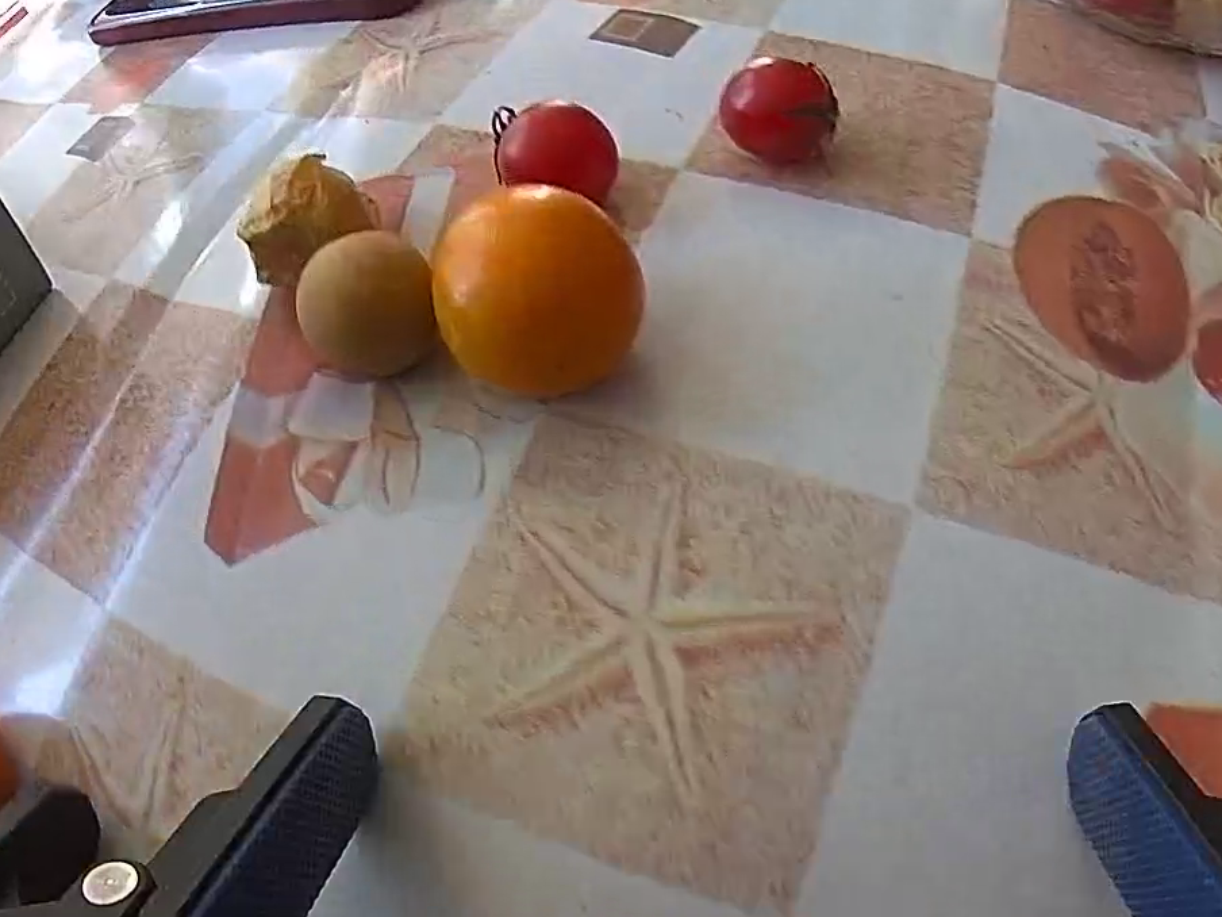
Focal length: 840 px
In camera coordinates, the tan fruit at (367, 315) has a depth of 5.0 inches.
The orange at (540, 290) is approximately 1.3 inches in width.
A string stretched from the tan fruit at (367, 315) to the orange at (540, 290) would measure 1.3 inches.
